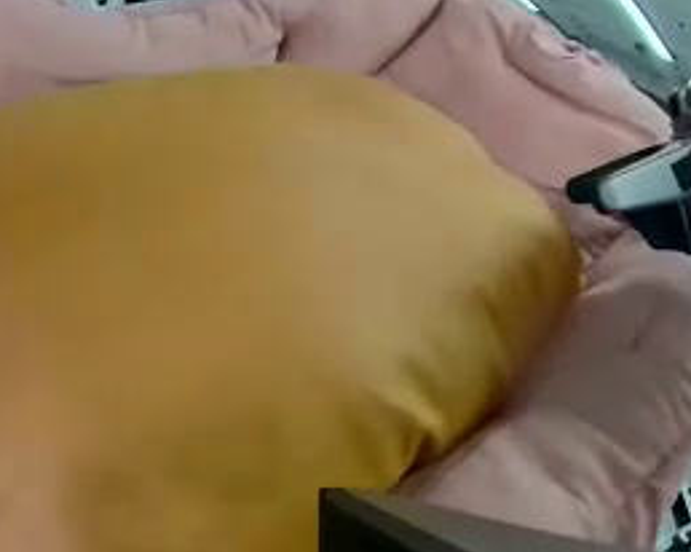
| camera range to the surface at column 100, row 44 | 30.5 cm |
| farther of the surface at column 370, row 36 and the surface at column 448, row 550 | the surface at column 370, row 36 |
| extra camera distance the surface at column 368, row 20 compared to the surface at column 188, row 57 | 11.9 cm |
| depth at the surface at column 54, row 65 | 27.6 cm |
| est. distance the surface at column 368, row 20 to the surface at column 100, row 44 | 32.2 cm |
| lens-to-surface at column 54, row 38 distance | 27.4 cm |
